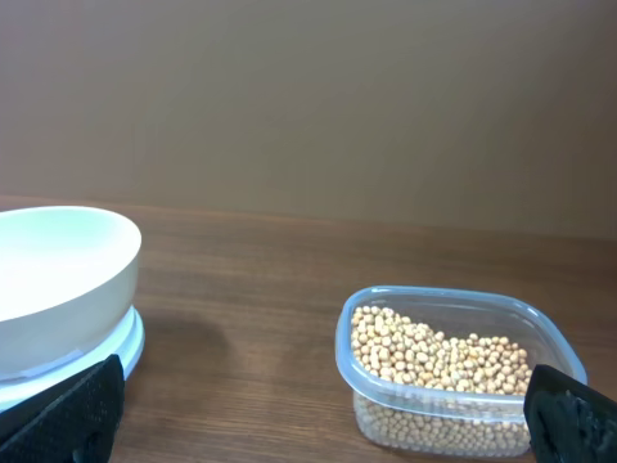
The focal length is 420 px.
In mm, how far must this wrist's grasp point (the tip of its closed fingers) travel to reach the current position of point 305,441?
227

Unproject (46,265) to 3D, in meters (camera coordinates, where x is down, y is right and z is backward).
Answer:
(0.030, -0.232, -0.379)

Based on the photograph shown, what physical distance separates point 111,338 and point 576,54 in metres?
0.598

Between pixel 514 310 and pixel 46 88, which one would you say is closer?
pixel 514 310

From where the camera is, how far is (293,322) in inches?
16.10

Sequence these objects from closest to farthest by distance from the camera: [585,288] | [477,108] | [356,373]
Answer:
1. [356,373]
2. [585,288]
3. [477,108]

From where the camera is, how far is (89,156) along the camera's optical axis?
629mm

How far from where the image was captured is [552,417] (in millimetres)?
83

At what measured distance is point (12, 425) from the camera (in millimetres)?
66

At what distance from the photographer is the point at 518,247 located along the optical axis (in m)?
0.572

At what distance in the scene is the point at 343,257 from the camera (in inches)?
20.76

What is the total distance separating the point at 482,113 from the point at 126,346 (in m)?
0.498

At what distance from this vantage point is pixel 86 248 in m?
0.381

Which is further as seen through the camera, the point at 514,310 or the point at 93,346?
the point at 514,310

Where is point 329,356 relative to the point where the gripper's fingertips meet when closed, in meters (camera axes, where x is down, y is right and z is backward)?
(0.076, 0.015, -0.273)

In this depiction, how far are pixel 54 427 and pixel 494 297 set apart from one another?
0.323m

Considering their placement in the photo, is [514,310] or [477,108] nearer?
[514,310]

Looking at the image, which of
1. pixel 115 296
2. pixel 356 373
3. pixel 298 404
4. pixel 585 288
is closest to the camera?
pixel 356 373

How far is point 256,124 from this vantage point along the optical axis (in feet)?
1.911

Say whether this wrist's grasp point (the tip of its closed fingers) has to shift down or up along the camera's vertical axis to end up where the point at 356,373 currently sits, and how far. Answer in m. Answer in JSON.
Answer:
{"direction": "down", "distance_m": 0.052}

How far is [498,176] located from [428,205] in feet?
0.341

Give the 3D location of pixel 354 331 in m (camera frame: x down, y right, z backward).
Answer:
(0.070, 0.033, -0.294)

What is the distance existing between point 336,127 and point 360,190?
0.099 m

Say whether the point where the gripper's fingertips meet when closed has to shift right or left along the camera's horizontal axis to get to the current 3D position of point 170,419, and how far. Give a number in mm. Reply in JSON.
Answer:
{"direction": "left", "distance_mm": 103}

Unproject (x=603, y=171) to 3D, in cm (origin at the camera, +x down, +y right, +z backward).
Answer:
(-8.4, 41.4, -56.2)

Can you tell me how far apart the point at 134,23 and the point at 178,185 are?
221mm

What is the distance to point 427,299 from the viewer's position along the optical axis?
1.095 feet
